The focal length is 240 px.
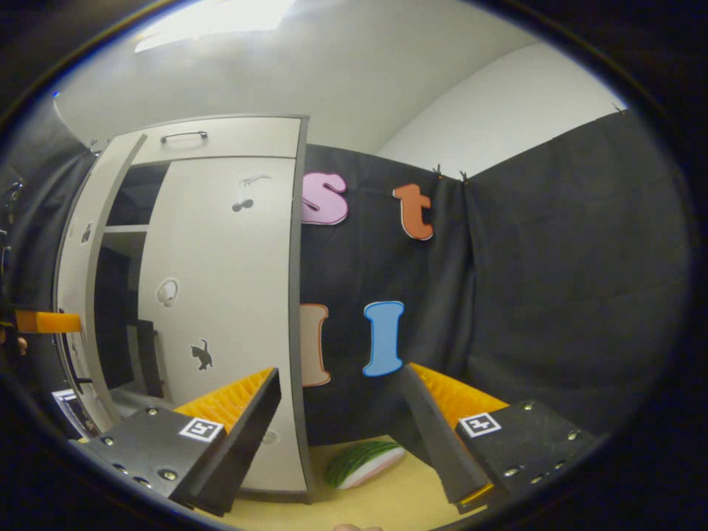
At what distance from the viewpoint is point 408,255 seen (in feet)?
2.782

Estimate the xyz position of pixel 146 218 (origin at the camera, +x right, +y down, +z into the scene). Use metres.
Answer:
(-0.577, -0.156, 0.460)

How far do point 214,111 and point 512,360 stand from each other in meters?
2.453

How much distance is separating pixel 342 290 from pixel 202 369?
0.530m

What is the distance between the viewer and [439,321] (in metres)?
0.828

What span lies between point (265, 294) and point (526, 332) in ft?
2.747

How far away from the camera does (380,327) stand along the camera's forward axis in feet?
2.569

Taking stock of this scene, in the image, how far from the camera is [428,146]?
4.634 feet

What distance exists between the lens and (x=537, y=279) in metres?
0.652

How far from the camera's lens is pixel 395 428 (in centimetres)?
75.1

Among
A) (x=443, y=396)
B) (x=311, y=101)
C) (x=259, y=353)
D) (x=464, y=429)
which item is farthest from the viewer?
(x=311, y=101)

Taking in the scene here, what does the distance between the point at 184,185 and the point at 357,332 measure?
683 mm

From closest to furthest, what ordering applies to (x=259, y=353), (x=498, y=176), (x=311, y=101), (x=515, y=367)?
(x=259, y=353) → (x=515, y=367) → (x=498, y=176) → (x=311, y=101)

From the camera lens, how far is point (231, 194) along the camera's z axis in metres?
0.343

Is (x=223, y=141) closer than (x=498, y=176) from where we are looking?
Yes

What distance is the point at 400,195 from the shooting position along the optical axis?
0.885m

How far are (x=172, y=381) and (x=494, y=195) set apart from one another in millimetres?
1213

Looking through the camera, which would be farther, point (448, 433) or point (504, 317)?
point (504, 317)

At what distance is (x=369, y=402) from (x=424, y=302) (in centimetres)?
47.5

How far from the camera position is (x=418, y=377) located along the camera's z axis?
0.417 feet

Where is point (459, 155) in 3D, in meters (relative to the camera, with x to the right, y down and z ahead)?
(0.630, -0.732, 1.162)

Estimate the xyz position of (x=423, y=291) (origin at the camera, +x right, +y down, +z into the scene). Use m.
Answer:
(0.259, 0.109, 0.845)
